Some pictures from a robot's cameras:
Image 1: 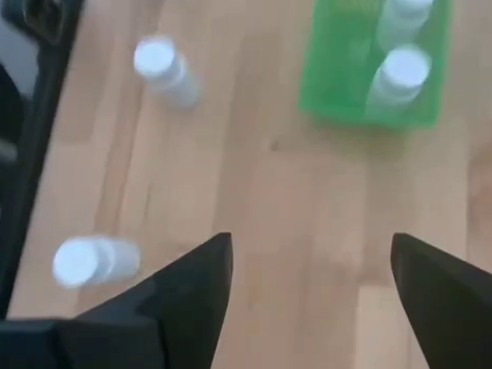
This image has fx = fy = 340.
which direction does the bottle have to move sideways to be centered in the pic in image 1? right
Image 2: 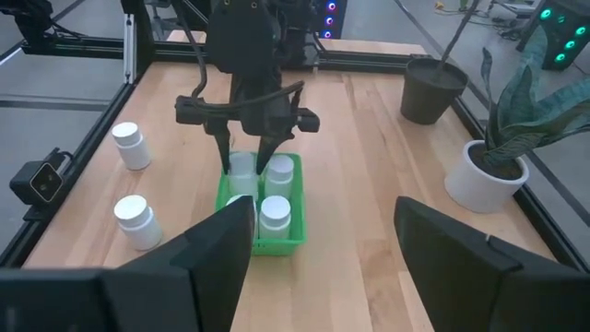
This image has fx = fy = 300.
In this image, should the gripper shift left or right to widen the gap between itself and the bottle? right
